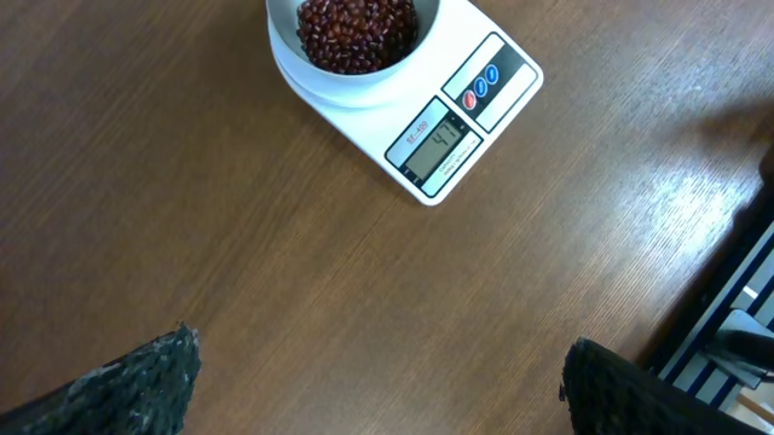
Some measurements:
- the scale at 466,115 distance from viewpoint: 13.0 inches
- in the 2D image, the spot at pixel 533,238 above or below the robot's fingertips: Above
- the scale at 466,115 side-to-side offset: Right: 2.6 inches
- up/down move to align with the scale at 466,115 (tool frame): Up: 0.2 inches
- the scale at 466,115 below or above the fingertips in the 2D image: Above
